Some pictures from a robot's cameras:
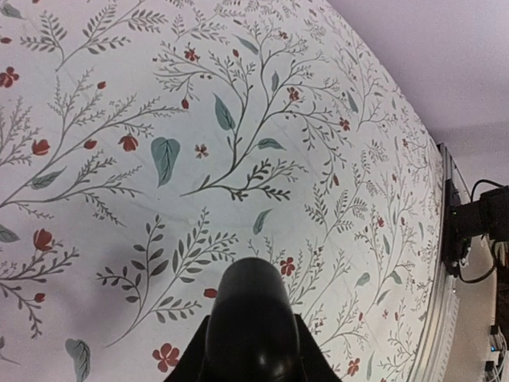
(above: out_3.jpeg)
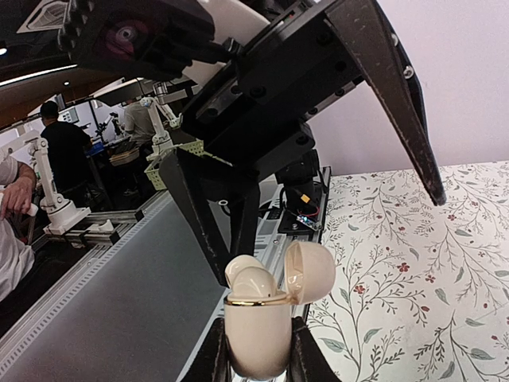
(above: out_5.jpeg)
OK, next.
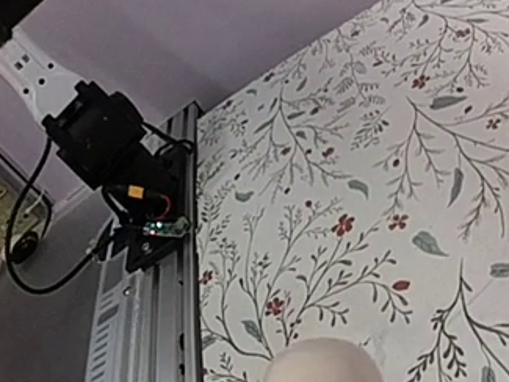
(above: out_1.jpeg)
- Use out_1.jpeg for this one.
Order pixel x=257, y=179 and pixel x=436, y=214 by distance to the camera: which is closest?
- Pixel x=436, y=214
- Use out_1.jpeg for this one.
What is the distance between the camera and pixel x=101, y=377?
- About 43.0 centimetres
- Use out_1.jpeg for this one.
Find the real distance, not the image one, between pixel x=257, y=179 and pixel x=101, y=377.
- About 23.0 centimetres
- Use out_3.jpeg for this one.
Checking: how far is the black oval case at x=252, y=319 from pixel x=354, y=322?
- About 19.8 centimetres
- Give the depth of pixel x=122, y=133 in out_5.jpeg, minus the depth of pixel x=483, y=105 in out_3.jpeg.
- 282.6 centimetres
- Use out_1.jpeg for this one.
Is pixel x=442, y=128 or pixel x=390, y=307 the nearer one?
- Pixel x=390, y=307
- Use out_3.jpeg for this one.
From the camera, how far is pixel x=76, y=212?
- About 12.8 centimetres
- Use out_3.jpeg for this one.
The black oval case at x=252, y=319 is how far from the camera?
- About 6.3 centimetres
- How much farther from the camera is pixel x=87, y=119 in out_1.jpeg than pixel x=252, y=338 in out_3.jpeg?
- 43.6 centimetres
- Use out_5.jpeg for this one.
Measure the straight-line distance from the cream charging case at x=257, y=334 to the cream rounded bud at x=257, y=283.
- About 1.7 centimetres
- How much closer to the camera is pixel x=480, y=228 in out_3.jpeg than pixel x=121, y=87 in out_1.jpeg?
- 38.4 centimetres
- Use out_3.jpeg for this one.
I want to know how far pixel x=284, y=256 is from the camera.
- About 19.5 centimetres
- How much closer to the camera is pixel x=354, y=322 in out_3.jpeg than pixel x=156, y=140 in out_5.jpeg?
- 105.6 centimetres
